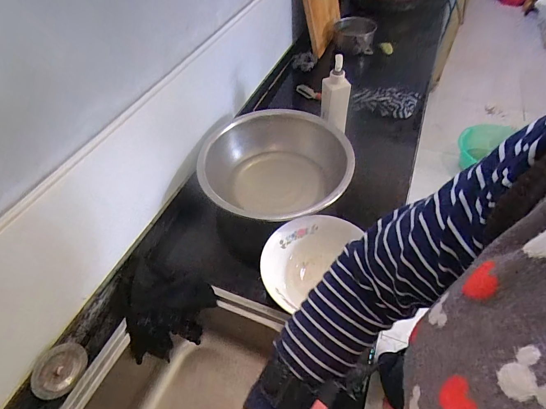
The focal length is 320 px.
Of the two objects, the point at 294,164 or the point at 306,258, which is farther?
the point at 294,164

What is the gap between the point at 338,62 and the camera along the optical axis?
0.764 m

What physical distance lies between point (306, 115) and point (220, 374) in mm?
655

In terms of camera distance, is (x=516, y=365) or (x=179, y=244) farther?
(x=179, y=244)

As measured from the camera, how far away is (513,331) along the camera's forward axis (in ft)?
0.575

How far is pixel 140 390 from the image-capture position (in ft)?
2.162

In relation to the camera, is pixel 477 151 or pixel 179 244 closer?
pixel 179 244

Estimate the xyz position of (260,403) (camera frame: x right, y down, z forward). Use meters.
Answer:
(-0.013, 0.199, 0.324)

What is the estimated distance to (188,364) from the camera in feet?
2.490

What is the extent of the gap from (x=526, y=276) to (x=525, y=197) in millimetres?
48

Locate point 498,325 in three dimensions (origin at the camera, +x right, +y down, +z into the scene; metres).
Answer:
(0.128, 0.068, 0.183)

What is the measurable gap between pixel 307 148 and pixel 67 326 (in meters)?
0.644

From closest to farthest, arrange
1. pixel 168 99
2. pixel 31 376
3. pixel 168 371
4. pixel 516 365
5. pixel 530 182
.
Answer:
pixel 516 365, pixel 530 182, pixel 31 376, pixel 168 371, pixel 168 99

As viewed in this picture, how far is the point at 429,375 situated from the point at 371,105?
88.9cm

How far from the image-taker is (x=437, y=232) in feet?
0.843

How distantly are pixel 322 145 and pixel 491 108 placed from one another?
1.956 metres

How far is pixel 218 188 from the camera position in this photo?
0.730m

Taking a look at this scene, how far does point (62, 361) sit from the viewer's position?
1.791 ft

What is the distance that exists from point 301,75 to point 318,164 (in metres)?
0.607

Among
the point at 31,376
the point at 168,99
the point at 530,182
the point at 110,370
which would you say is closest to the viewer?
the point at 530,182

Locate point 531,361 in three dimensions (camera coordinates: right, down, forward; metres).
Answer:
(0.131, 0.080, 0.164)

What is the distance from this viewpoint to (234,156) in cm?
81.2

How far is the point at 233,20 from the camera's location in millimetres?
1256
